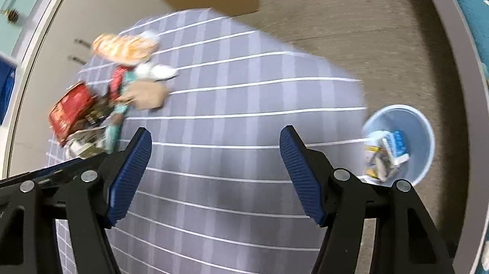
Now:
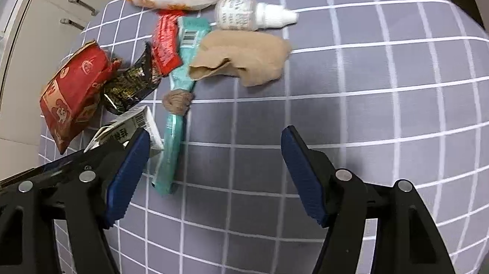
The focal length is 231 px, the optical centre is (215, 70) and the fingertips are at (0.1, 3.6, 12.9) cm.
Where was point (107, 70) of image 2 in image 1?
[90, 101]
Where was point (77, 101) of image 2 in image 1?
[73, 118]
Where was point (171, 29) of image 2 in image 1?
[119, 77]
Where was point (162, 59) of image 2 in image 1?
[114, 95]
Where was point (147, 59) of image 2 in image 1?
[108, 94]
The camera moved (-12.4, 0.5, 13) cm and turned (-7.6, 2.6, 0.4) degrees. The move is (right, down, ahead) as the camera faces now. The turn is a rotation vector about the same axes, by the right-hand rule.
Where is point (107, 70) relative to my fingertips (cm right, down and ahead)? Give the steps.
Same point in image 1: (90, 101)
Lens distortion: too large to triangulate
Estimated depth: about 20.1 cm
Right of the camera: about -10.2 cm
Down from the camera: about 0.0 cm
Offset = (right, down, depth) - fingertips = (-10.2, 0.0, 20.1) - (0.1, 3.6, 12.9) = (-10.3, -3.6, 7.2) cm
Between the fingers? no
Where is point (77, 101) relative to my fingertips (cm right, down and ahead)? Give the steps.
Same point in image 1: (73, 118)
Lens distortion: too large to triangulate
Estimated depth: about 19.3 cm
Right of the camera: about -13.4 cm
Down from the camera: about 3.0 cm
Offset = (right, down, depth) - fingertips = (-13.4, 3.0, 19.3) - (0.1, 3.6, 12.9) = (-13.5, -0.6, 6.4) cm
Between the fingers? no
